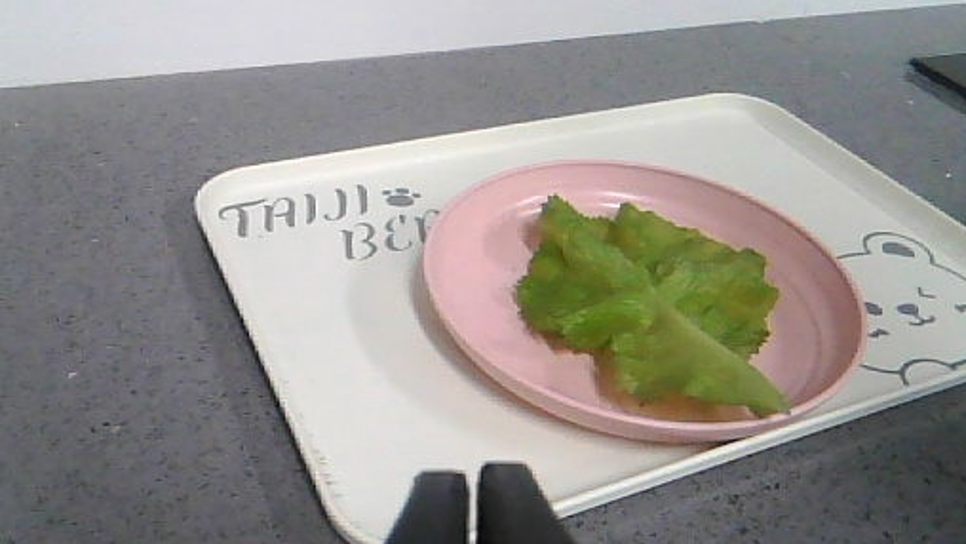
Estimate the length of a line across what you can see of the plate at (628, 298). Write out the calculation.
Real size ≈ 19.5 cm
Edge pixels: (424, 247), (860, 356)
Apparent size = sqrt((860 - 424)^2 + (356 - 247)^2) = 449 px
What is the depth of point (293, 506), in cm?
34.4
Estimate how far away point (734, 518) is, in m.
0.355
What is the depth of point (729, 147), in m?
0.598
